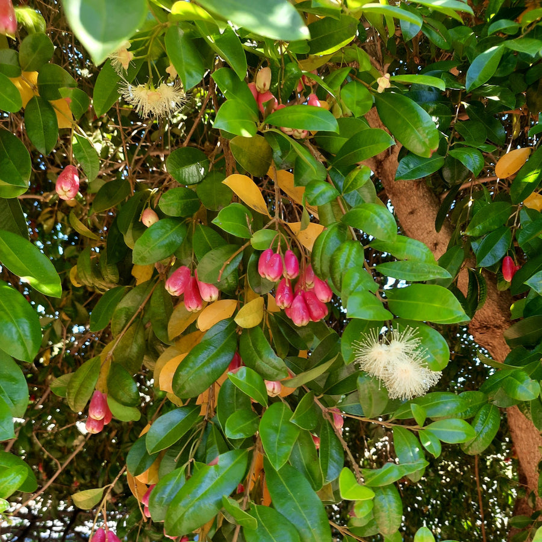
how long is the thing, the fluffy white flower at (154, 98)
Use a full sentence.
At full length, the fluffy white flower at (154, 98) measures close to 4.6 centimeters.
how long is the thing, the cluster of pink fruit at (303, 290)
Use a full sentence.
At full length, the cluster of pink fruit at (303, 290) measures close to 6.2 centimeters.
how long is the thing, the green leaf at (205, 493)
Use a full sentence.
At full length, the green leaf at (205, 493) measures close to 7.3 centimeters.
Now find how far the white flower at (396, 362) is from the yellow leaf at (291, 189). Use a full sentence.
From the yellow leaf at (291, 189) to the white flower at (396, 362) it is 16.7 centimeters.
